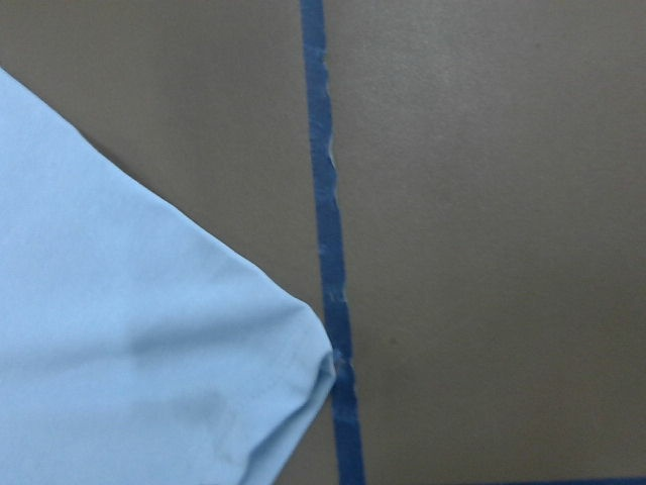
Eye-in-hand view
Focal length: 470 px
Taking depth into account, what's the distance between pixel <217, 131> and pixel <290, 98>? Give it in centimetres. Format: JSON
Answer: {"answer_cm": 3.5}
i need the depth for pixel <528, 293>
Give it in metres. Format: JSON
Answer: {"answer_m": 0.176}
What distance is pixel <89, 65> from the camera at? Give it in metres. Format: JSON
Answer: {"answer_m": 0.217}
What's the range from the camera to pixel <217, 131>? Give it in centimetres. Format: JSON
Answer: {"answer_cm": 20.3}
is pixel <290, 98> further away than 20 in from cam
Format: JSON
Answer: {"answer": false}
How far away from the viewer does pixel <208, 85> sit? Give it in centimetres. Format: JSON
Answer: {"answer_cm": 20.7}
